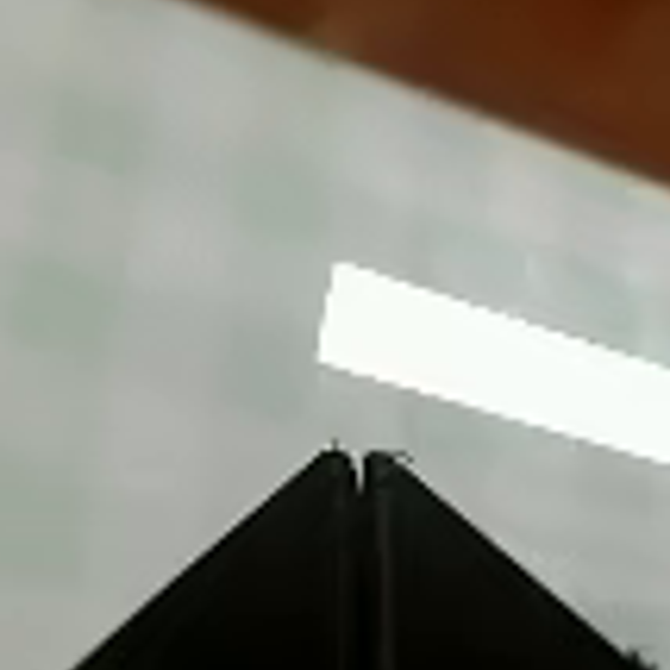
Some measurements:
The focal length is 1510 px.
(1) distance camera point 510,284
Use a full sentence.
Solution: The camera sees point 510,284 at a depth of 63.5cm.
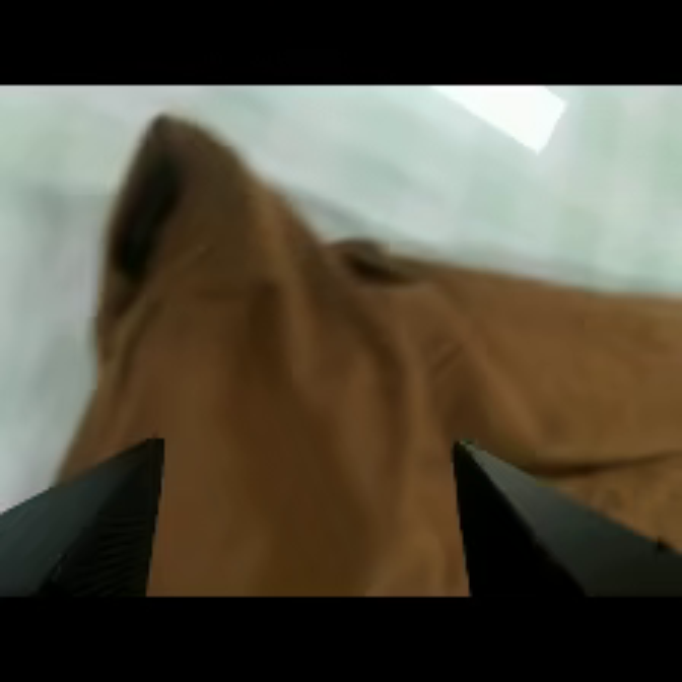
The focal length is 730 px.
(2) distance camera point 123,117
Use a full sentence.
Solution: The camera sees point 123,117 at a depth of 28.4cm.
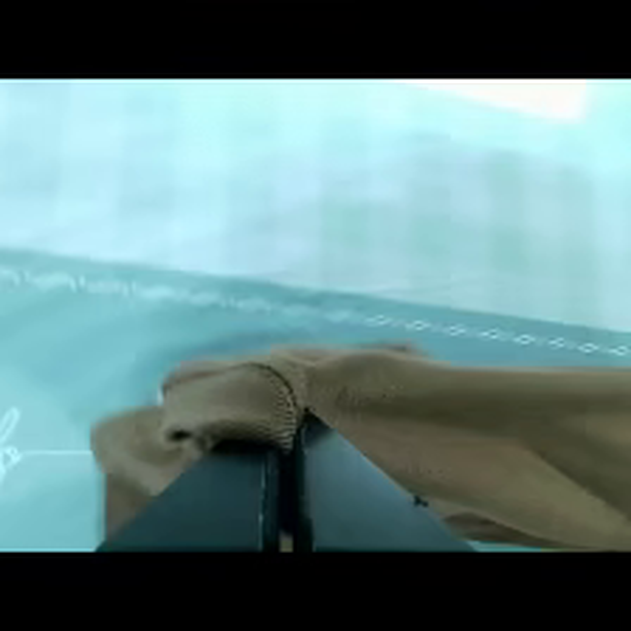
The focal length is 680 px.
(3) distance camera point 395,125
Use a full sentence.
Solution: The camera sees point 395,125 at a depth of 58.8cm.
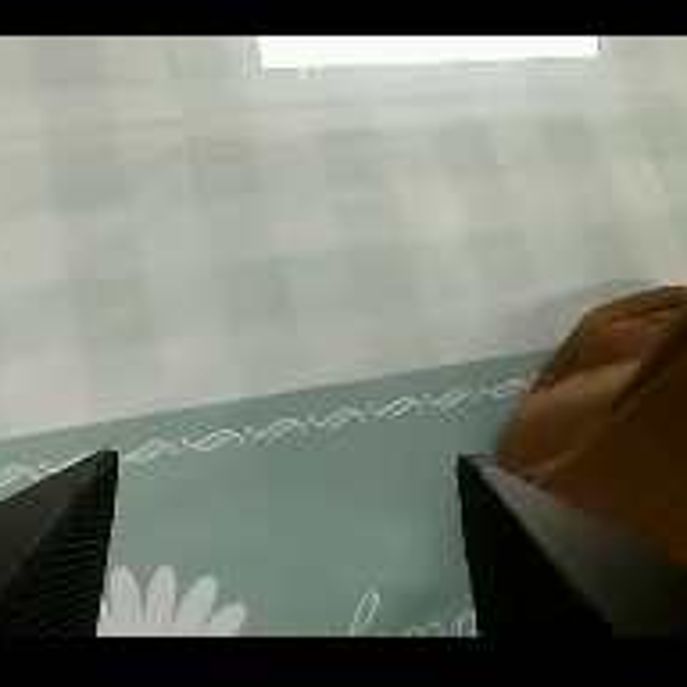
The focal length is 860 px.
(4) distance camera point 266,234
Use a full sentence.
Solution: The camera sees point 266,234 at a depth of 48.4cm.
